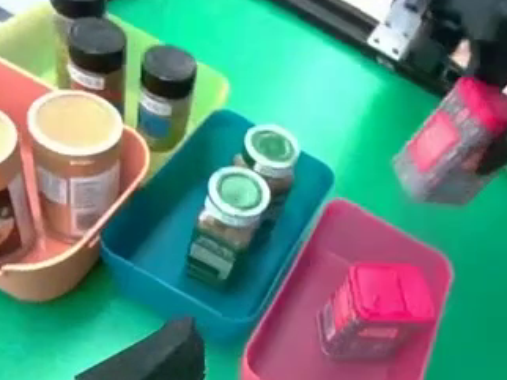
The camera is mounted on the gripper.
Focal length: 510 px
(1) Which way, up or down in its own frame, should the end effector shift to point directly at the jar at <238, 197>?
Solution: down
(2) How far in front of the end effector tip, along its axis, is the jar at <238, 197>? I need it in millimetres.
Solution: 257 millimetres
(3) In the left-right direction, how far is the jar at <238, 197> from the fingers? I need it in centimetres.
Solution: 6.5 centimetres to the left
